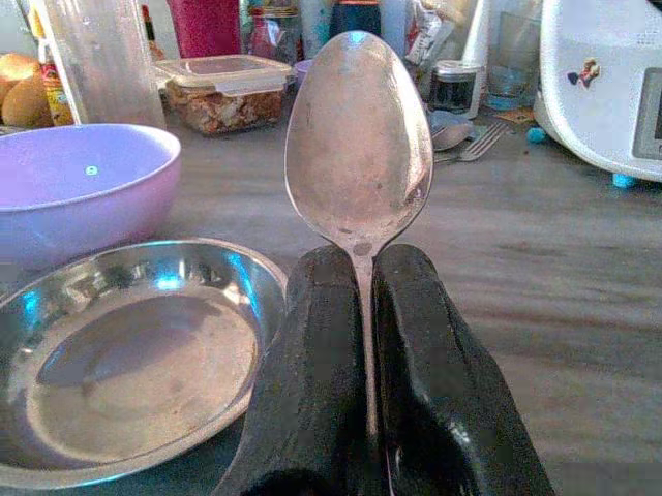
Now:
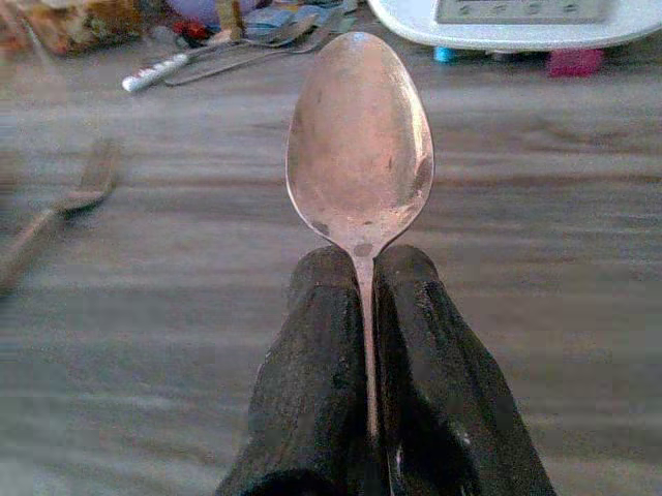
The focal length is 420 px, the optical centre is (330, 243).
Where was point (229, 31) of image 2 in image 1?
hidden
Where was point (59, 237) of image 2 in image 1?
hidden
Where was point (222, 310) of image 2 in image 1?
out of view
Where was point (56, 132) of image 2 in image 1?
[290, 232]
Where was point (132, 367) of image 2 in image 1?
out of view
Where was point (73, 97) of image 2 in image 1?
[262, 187]
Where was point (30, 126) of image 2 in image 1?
[251, 221]
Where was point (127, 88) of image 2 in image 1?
hidden
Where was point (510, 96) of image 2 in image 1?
out of view
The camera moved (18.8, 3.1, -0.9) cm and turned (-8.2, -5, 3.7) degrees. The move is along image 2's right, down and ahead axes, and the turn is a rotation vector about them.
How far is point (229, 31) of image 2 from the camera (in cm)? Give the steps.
Match in image 1: hidden, so can't triangulate
Depth by eye ≈ 44.1 cm
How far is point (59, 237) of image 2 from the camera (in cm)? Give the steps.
Match in image 1: hidden, so can't triangulate
Depth by eye ≈ 17.7 cm
